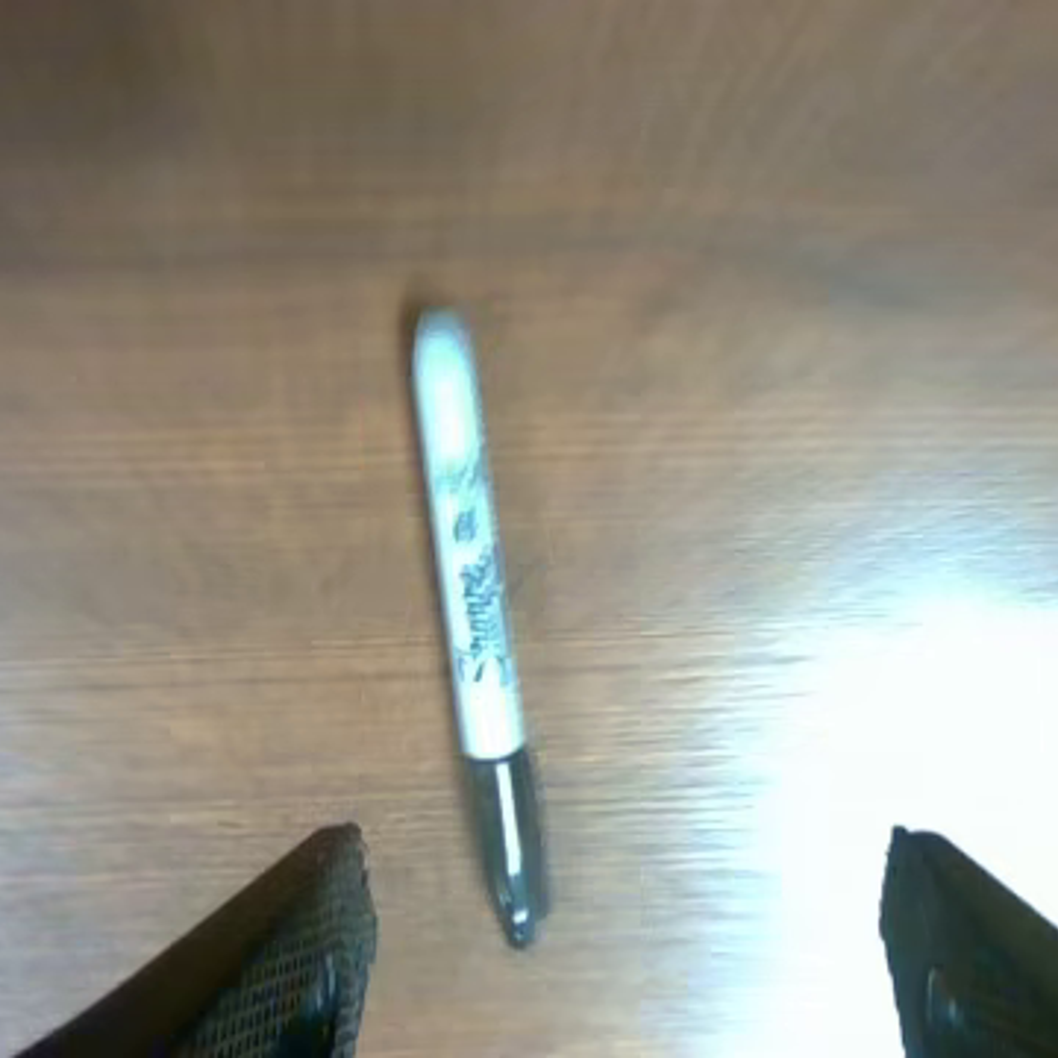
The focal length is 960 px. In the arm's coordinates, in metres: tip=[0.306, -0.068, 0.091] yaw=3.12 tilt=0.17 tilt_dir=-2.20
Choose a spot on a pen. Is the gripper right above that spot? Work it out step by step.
Pen: at (468, 556)
Where the gripper would land: (585, 553)
Gap right in the image ≈ -0.023 m
Gap up in the image ≈ 0.002 m
Image right, in the arm's axes = (cos(yaw), sin(yaw)) = (cos(3.12), sin(3.12)) = (-1.000, 0.022)
Image up, in the arm's axes = (-sin(yaw), cos(yaw)) = (-0.022, -1.000)
Move = gap right × image right + gap up × image up = -0.023 × (-1.000, 0.022) + 0.002 × (-0.022, -1.000) = (0.023, -0.003) m
Target = tip + move = (0.306, -0.068) + (0.023, -0.003) = (0.329, -0.071) m
Distance to move = √(0.023² + (-0.003)²) = 0.023 m
Lined up (within 0.02 m)? 0.023 ≥ 0.02, so no
